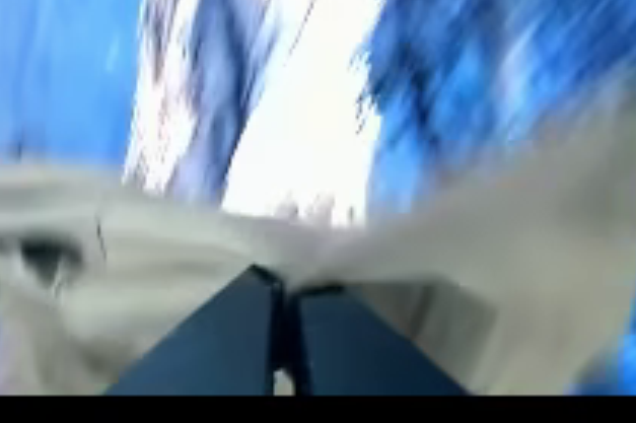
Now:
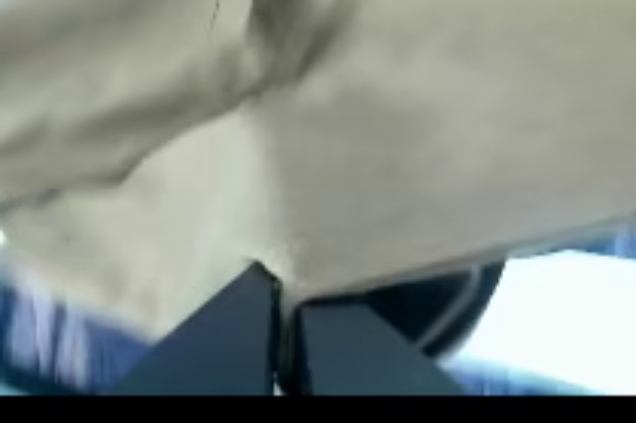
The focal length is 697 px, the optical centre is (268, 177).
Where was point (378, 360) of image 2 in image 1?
on the gripper
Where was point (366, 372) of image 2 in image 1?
on the gripper
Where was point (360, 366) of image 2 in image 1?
on the gripper
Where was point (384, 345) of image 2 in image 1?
on the gripper
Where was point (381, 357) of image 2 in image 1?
on the gripper
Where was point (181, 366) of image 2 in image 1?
on the gripper
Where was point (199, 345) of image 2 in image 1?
on the gripper
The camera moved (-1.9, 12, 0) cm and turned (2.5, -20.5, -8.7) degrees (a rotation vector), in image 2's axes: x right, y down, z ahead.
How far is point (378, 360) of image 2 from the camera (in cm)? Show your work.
In image 1: it moves with the camera, so can't triangulate
Depth: about 10.8 cm
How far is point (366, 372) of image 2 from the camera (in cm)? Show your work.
In image 1: it moves with the camera, so can't triangulate
Depth: about 10.4 cm
